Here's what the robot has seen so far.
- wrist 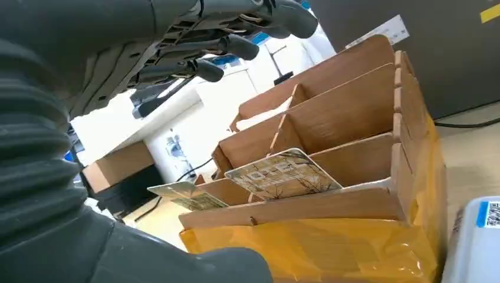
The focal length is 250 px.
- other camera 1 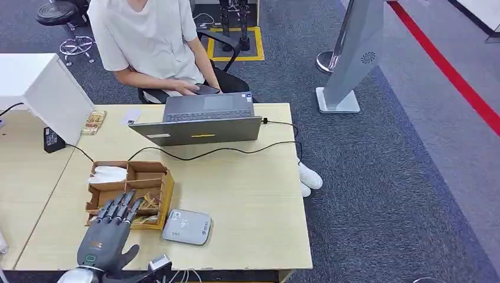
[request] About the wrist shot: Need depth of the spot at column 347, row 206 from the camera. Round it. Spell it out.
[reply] fourteen centimetres
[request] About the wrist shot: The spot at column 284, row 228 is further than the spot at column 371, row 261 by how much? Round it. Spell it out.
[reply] three centimetres
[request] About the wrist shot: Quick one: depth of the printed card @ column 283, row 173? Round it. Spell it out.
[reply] fourteen centimetres
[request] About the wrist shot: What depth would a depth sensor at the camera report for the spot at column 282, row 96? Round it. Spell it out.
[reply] thirty centimetres
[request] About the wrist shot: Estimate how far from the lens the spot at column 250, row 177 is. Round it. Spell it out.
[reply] fifteen centimetres
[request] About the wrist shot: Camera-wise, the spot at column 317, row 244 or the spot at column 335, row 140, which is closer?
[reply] the spot at column 317, row 244
